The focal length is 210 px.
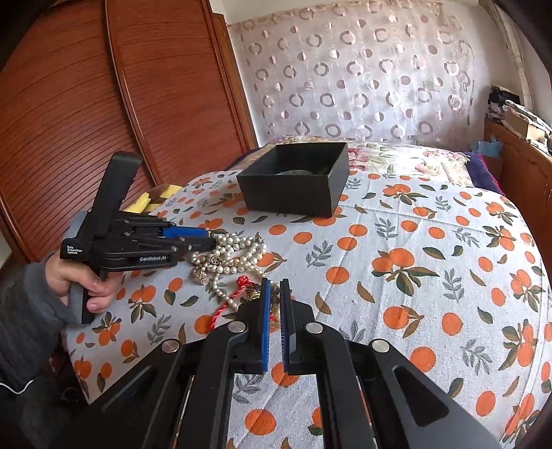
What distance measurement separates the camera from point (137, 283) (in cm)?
24.0

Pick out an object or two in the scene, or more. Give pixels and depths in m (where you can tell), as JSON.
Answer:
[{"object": "patterned curtain", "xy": [362, 76], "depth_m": 1.409}, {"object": "wooden sliding door", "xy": [104, 104]}]

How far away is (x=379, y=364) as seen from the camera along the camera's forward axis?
56 mm

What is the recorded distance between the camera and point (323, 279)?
186 mm

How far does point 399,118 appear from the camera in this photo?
1.507 m

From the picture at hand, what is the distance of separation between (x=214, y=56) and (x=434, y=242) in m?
1.468

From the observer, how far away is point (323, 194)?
0.767 feet

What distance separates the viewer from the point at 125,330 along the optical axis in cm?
17.9

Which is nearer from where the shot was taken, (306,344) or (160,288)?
(306,344)

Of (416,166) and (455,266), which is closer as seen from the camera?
(455,266)

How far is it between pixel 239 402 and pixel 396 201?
0.917 ft

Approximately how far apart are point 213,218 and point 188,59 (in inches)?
44.32

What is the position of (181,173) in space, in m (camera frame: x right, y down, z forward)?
(-0.476, -0.305, 0.987)

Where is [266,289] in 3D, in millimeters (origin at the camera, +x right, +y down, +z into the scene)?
(-4, 29, 107)

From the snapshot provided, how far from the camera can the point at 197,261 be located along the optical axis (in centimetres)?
23.9

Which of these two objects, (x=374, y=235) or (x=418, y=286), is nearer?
(x=418, y=286)

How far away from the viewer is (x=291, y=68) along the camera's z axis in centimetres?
162.8

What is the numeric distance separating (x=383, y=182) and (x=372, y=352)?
28.7cm
